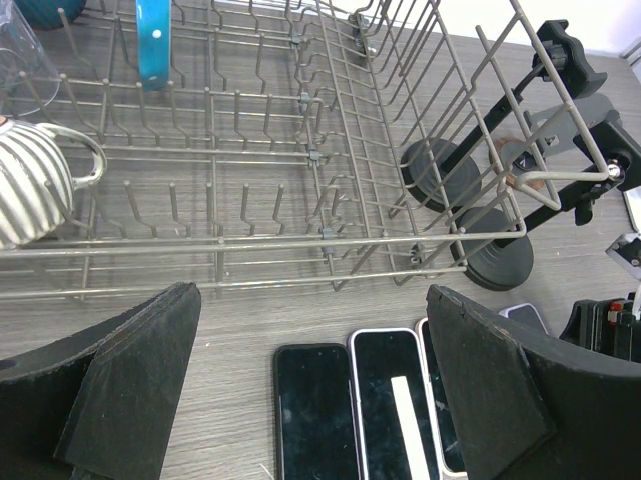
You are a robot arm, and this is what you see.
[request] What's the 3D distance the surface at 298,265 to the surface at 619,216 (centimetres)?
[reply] 50.3
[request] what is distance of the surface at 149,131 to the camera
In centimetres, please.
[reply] 43.3
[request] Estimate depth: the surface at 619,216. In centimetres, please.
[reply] 58.3
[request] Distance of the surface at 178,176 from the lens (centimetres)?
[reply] 42.2
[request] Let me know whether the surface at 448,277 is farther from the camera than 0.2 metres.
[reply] Yes
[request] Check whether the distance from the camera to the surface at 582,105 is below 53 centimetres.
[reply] Yes
